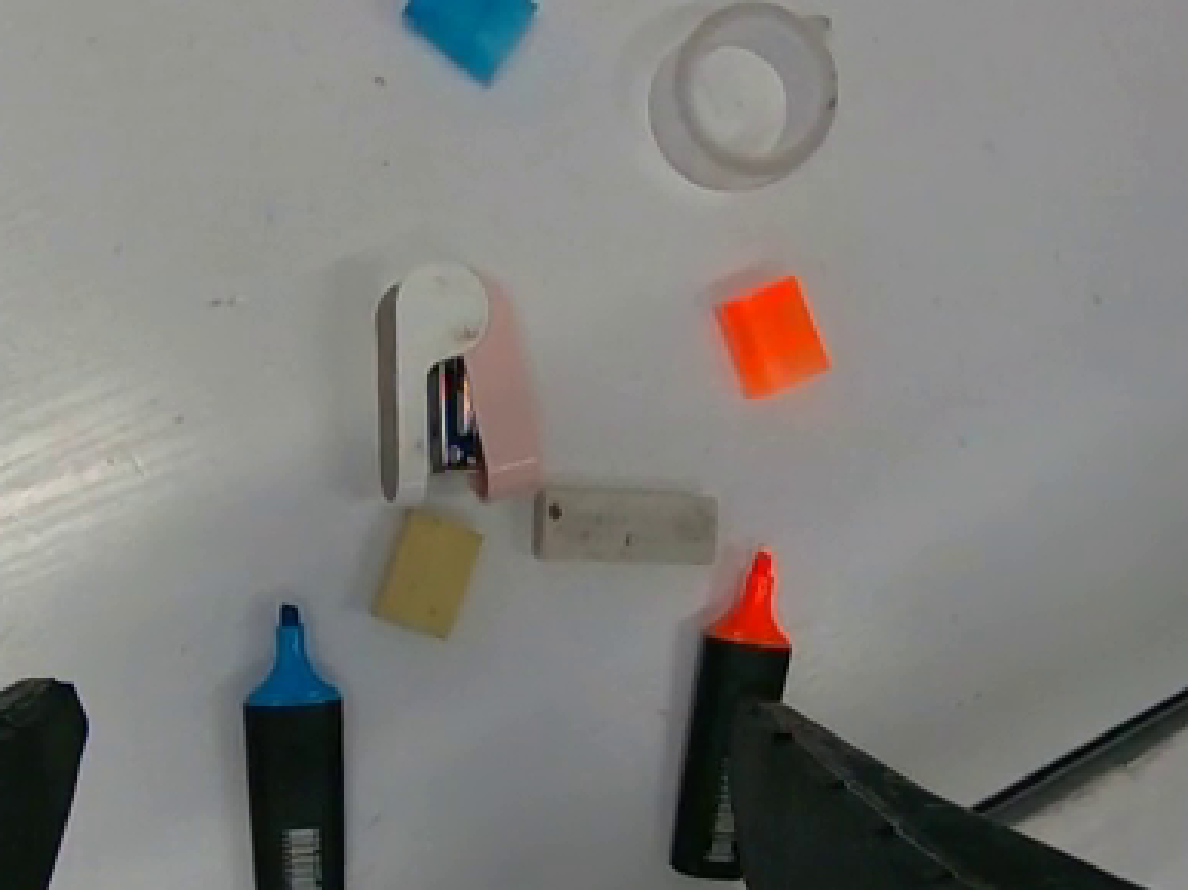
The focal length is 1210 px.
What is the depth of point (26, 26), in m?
0.317
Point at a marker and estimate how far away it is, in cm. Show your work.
Location: (293, 716)
Edge pixels: (250, 783), (342, 778)
Size in pixels = √((342 − 250)² + (783 − 778)²) = 92 px
Real size ≈ 2.5 cm
Distance = focal length × real size ÷ size in pixels = 1210 × 2.5 ÷ 92 = 32.9 cm
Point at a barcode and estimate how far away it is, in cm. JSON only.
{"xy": [299, 845], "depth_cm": 33.5}
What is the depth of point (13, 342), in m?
0.322
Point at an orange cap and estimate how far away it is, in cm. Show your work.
Location: (775, 348)
Edge pixels: (755, 293), (789, 385)
Size in pixels = √((789 − 755)² + (385 − 293)²) = 98 px
Real size ≈ 3.0 cm
Distance = focal length × real size ÷ size in pixels = 1210 × 3.0 ÷ 98 = 37.0 cm
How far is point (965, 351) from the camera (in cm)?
38.6
